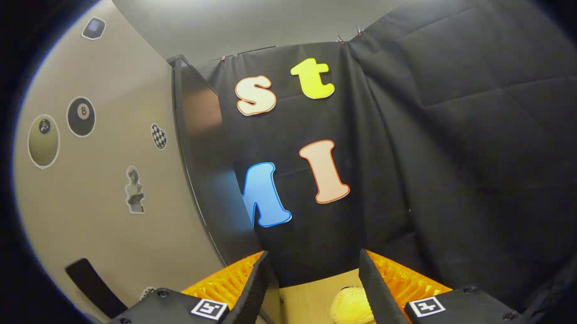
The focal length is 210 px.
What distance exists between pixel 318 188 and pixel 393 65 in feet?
2.366

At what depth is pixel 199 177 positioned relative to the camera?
35.6cm

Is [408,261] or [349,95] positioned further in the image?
[349,95]

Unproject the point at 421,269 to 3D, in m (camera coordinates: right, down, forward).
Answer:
(0.594, 0.559, 0.651)

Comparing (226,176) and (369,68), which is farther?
(369,68)

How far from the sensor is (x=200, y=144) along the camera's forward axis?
404 millimetres

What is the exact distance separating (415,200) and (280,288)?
752mm

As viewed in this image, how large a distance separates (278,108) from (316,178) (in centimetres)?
40.2

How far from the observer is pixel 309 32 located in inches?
41.03

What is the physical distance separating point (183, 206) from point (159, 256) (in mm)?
123

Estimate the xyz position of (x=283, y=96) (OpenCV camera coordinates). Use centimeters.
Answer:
(-3.0, -35.8, 92.5)

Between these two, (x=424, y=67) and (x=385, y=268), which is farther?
(x=424, y=67)

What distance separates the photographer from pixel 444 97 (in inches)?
21.42

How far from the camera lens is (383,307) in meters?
0.066

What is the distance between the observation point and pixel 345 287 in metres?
0.641

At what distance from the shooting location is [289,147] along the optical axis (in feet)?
2.911

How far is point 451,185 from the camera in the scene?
55.2 cm

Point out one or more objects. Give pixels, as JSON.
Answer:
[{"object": "door", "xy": [116, 191]}, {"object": "dark handle", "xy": [94, 295]}]
